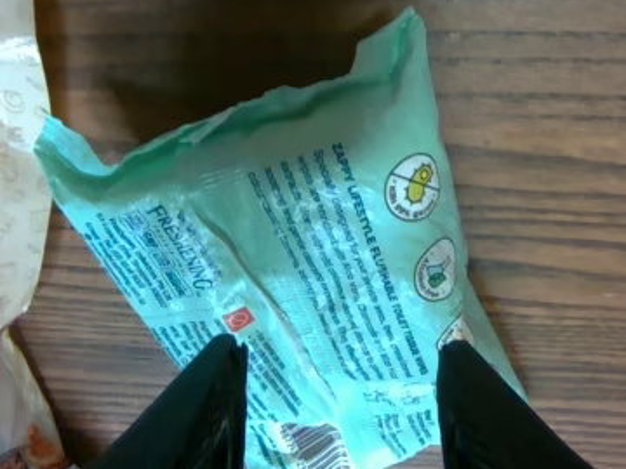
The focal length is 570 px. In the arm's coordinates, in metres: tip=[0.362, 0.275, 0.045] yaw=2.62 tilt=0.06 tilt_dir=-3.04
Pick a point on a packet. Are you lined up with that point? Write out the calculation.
Packet: pixel (270, 230)
Spot straight below the gripper: (351, 294)
Gap right in the image ≈ -0.016 m
Gap up in the image ≈ 0.015 m
Image right, in the arm's axes = (cos(yaw), sin(yaw)) = (cos(2.62), sin(2.62)) = (-0.867, 0.498)
Image up, in the arm's axes = (-sin(yaw), cos(yaw)) = (-0.498, -0.867)
Move = gap right * image right + gap up * image up = -0.016 * (-0.867, 0.498) + 0.015 * (-0.498, -0.867) = (0.006, -0.021) m
New position = tip + move = (0.362, 0.275) + (0.006, -0.021) = (0.368, 0.254) m
Length of the move = sqrt(0.006^2 + (-0.021)^2) = 0.022 m
Lined up (within 0.02 m)? 0.022 >= 0.02, so no
